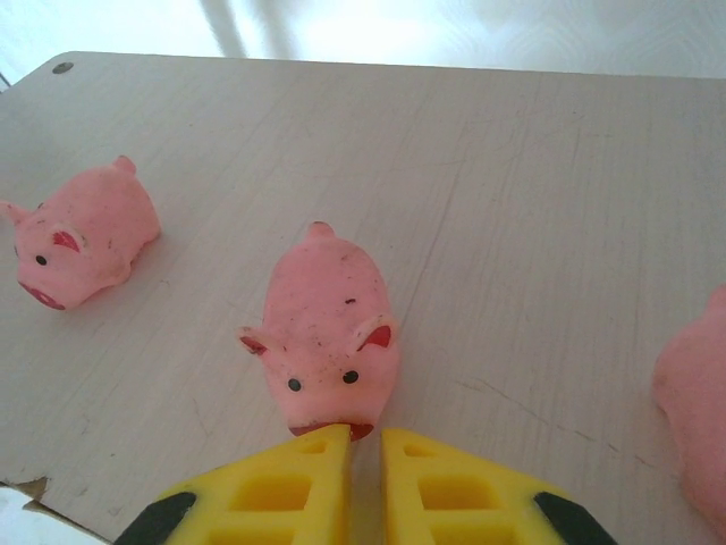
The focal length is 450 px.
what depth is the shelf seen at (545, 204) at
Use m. 0.135m.
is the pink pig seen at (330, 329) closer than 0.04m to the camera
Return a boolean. false
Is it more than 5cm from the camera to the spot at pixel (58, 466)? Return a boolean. true
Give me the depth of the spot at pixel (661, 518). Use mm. Maybe 84mm.
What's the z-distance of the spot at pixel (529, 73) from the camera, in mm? Approximately 179mm.
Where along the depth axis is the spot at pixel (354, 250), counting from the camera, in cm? About 10.3cm from the camera.
